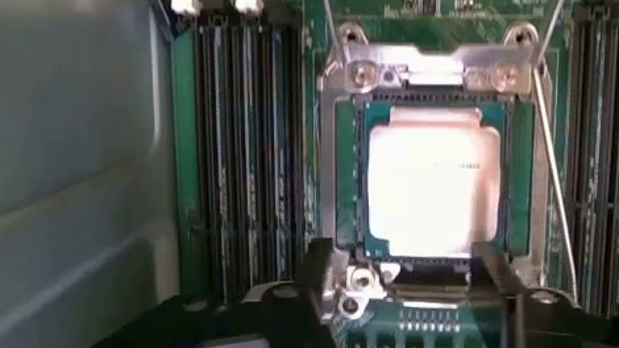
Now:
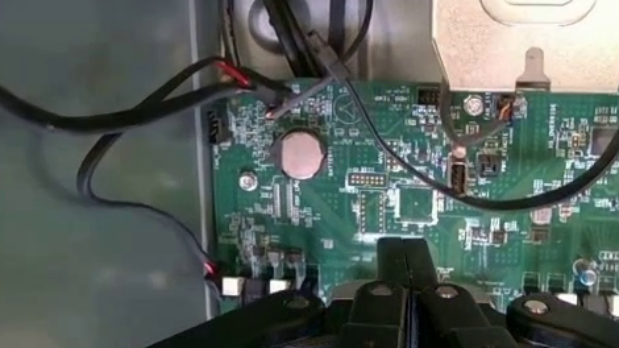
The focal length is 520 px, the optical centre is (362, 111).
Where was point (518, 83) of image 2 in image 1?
out of view
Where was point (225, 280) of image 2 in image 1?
out of view
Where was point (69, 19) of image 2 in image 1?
out of view
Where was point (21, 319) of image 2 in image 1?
out of view
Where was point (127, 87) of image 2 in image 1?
out of view
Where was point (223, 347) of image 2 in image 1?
on the gripper
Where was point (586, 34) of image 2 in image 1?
out of view
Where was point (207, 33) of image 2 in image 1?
out of view
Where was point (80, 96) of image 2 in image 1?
out of view
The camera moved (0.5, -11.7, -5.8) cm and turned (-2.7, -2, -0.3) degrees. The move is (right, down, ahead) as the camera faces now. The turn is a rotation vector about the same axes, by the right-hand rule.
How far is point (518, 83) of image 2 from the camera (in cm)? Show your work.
Same point in image 1: out of view, so can't triangulate
Depth ~ 12.4 cm
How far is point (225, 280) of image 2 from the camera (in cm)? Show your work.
Same point in image 1: out of view, so can't triangulate
Depth ~ 21.7 cm
